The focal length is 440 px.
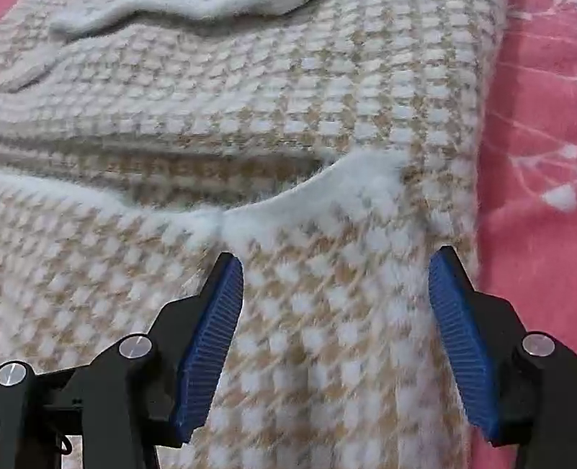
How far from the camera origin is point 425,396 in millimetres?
123

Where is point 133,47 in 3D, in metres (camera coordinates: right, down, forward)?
(-0.090, -0.101, 0.224)

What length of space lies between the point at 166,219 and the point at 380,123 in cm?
9.9

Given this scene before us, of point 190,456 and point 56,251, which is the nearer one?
point 190,456

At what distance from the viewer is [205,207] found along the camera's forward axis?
0.638ft

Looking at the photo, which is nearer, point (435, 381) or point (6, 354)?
point (435, 381)

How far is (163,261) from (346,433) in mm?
100

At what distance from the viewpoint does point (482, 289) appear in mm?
158

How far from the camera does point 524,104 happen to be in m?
0.185

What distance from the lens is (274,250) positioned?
0.535 ft

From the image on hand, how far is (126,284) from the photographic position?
183mm

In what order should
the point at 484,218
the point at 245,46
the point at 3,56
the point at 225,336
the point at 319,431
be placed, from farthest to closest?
the point at 3,56 → the point at 245,46 → the point at 484,218 → the point at 319,431 → the point at 225,336

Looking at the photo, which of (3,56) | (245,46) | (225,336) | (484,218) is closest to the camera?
(225,336)

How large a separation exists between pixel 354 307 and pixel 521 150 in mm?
107

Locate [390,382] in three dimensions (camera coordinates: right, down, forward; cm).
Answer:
(2.9, 4.6, 12.8)

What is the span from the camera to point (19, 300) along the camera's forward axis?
192mm

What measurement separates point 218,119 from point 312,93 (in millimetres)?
41

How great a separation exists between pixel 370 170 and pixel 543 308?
0.085 m

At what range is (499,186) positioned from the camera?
0.571ft

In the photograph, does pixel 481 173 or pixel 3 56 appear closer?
pixel 481 173

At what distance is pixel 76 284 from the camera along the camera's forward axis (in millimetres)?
186

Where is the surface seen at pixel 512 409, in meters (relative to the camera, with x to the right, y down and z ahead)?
(0.037, 0.032, 0.066)

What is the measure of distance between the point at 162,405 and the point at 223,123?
5.00 inches
